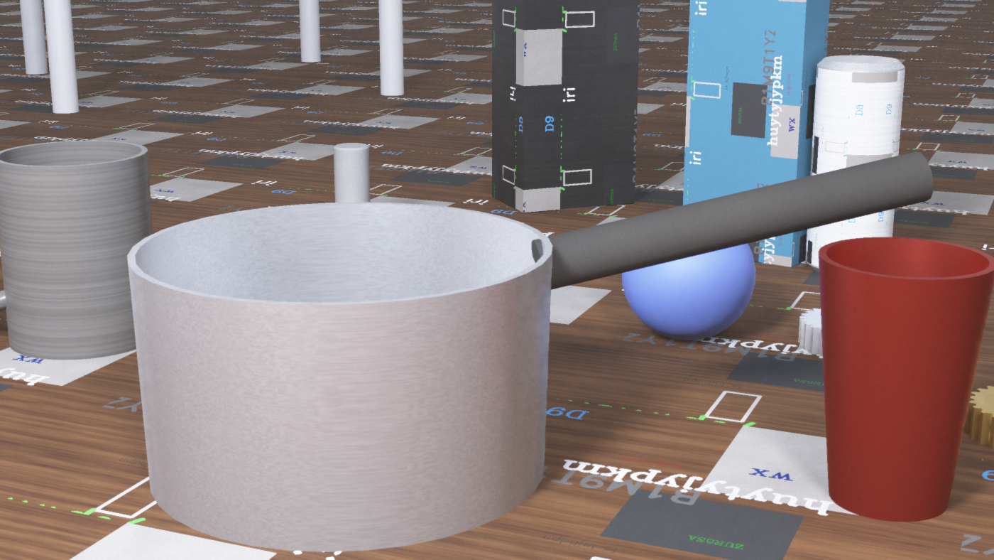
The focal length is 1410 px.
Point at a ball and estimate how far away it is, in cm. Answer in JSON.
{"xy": [693, 293], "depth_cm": 72.6}
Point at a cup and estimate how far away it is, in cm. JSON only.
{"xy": [899, 369], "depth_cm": 52.1}
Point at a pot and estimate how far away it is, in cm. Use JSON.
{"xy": [399, 374], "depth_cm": 50.3}
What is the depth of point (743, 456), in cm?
60.7
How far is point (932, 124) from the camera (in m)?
1.486
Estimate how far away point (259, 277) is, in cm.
64.5
